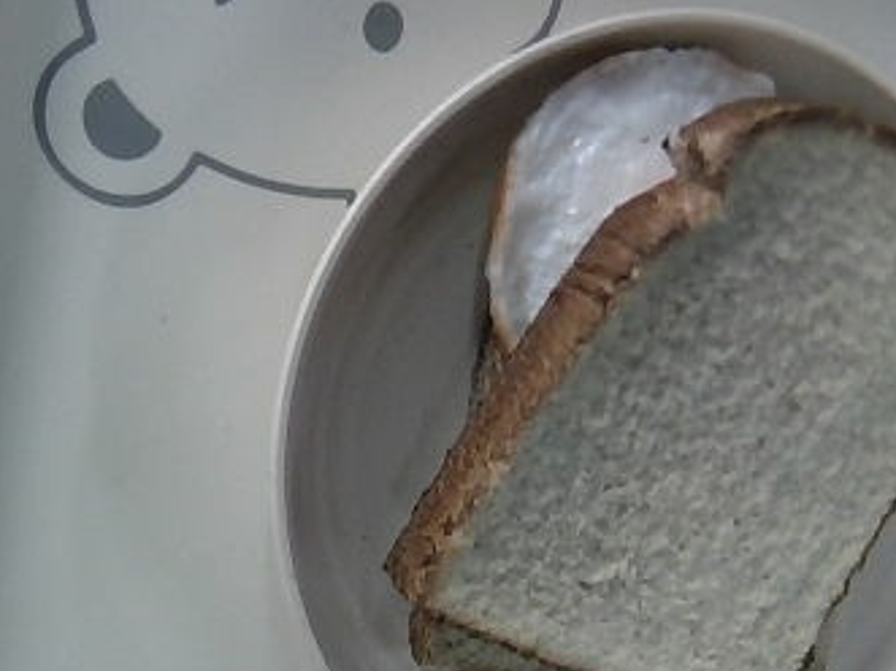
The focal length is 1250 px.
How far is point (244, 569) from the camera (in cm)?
29.6
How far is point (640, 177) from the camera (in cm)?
26.2
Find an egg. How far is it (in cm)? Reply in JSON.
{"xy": [591, 147], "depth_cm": 26.3}
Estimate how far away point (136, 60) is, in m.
0.269
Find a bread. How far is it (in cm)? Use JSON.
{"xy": [645, 523], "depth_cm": 25.9}
